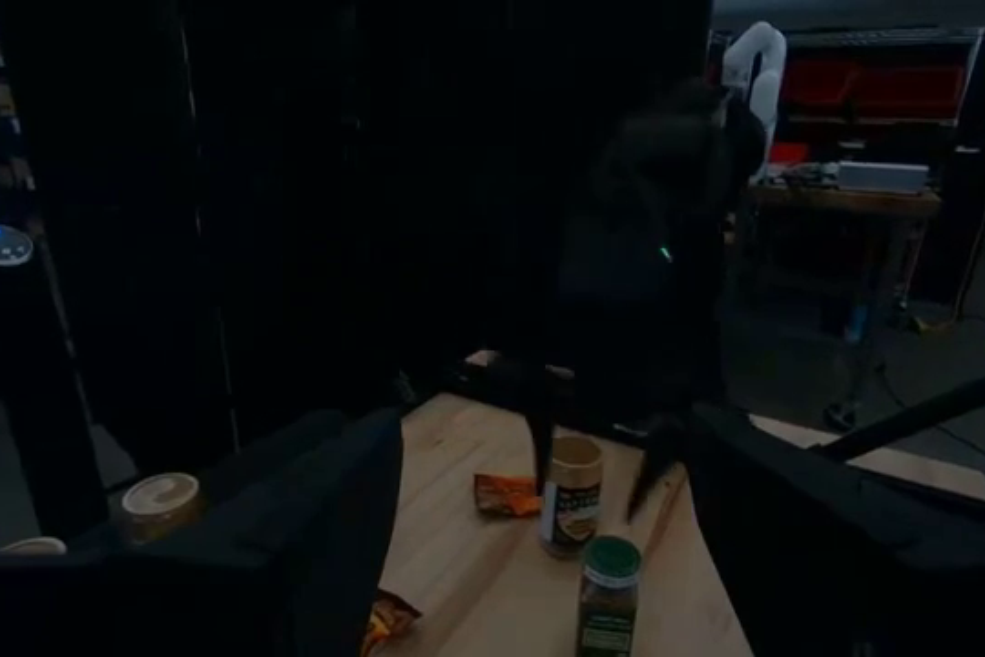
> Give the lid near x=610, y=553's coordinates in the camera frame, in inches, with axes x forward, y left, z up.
[17.8, -3.6, -6.7]
